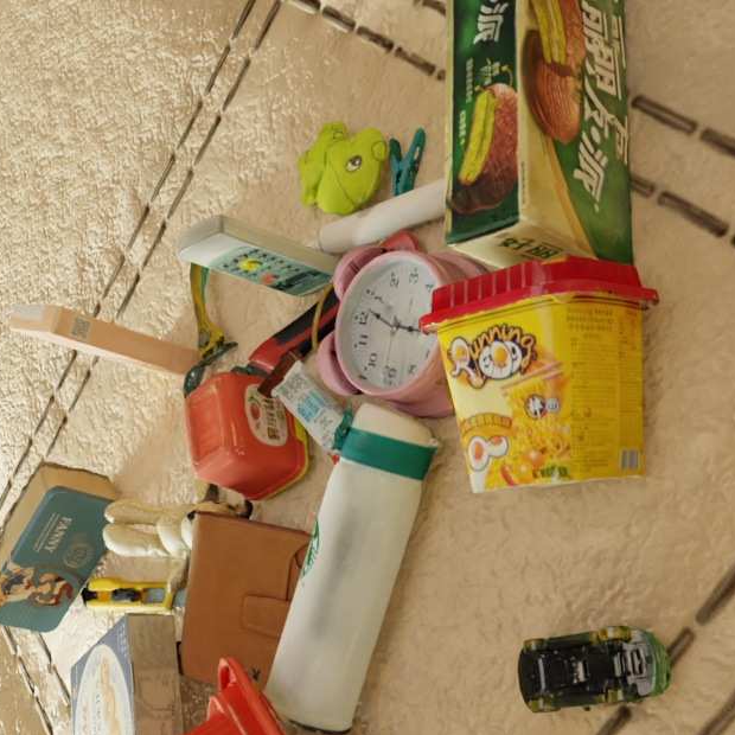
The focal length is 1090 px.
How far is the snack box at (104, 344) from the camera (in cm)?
97.5
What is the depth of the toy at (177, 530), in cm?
92.6
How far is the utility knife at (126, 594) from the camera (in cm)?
99.1
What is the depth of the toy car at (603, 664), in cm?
61.9
